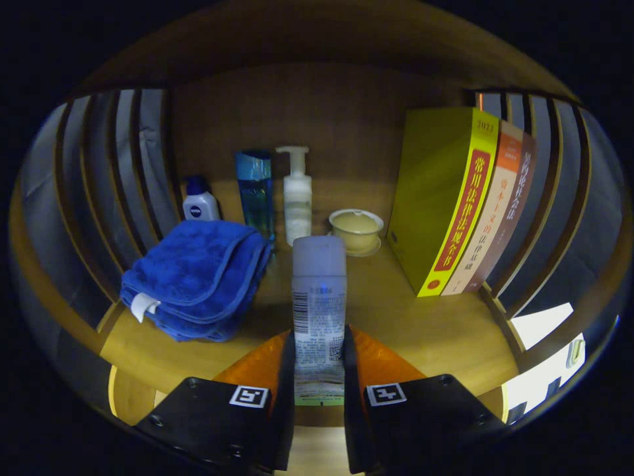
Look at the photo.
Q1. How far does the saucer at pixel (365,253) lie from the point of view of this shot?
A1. 33.4 centimetres.

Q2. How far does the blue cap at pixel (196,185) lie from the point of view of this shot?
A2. 32.3 centimetres.

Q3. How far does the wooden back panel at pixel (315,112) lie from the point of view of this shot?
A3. 28.0 centimetres.

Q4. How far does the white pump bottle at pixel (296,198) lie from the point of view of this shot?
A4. 32.6 centimetres.

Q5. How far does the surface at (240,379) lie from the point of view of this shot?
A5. 7.1 centimetres.

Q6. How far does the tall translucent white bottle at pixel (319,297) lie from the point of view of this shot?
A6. 11.4 centimetres.

